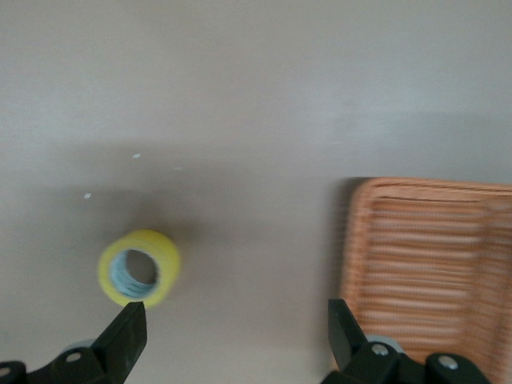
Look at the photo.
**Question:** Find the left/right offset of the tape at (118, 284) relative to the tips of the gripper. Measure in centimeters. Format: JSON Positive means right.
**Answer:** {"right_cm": -18.9}

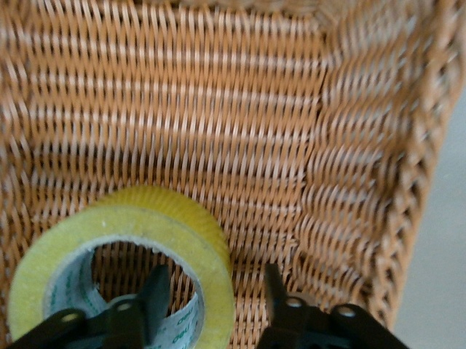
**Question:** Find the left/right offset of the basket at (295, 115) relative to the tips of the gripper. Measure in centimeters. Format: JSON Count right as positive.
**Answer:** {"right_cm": 4.7}

